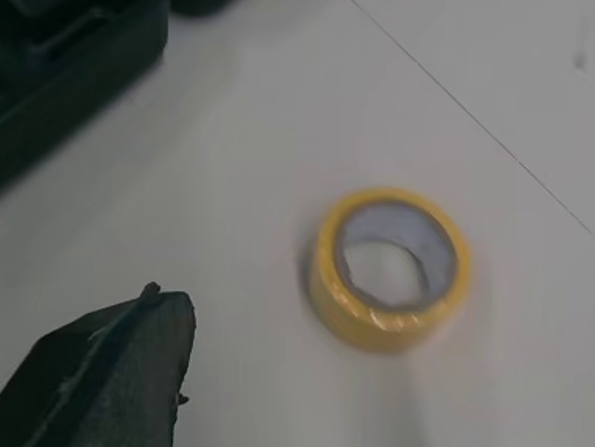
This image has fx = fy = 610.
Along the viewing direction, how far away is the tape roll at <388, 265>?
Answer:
About 15.9 centimetres.
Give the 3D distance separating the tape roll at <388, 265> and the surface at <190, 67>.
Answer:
Around 8.7 centimetres.
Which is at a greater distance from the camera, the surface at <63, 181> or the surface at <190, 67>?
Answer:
The surface at <190, 67> is farther.
